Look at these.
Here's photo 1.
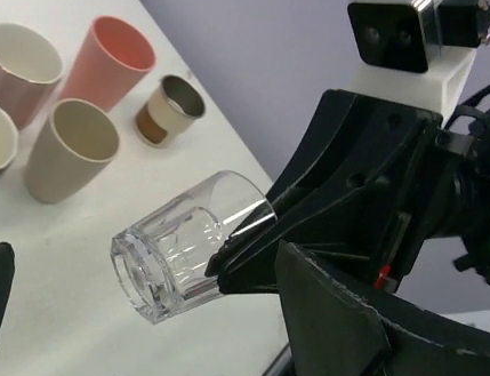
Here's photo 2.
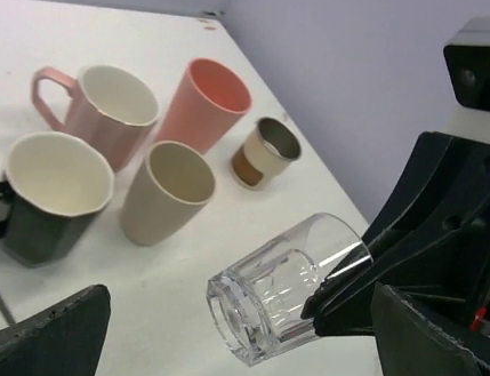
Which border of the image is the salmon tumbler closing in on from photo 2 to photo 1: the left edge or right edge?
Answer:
left edge
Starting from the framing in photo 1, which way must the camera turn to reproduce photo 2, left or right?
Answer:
left
